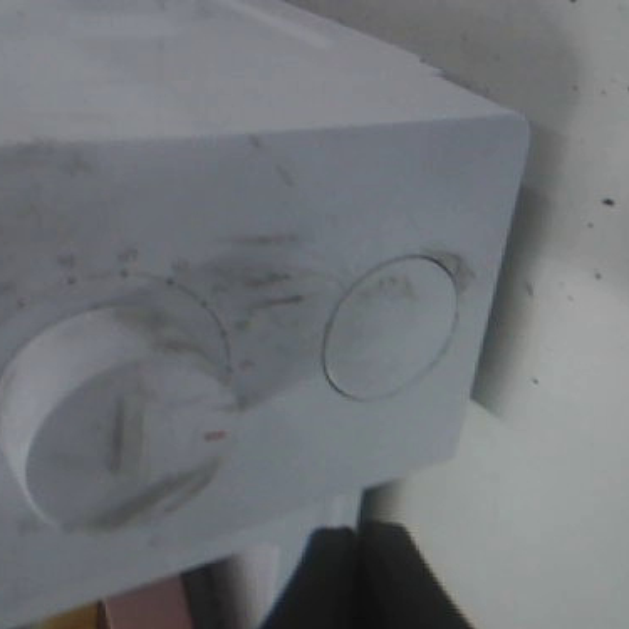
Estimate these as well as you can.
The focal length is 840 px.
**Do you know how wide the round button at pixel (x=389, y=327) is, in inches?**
1.4

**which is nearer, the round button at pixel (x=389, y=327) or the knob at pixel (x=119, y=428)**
knob

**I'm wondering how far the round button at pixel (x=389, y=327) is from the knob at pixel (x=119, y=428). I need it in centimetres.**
6.6

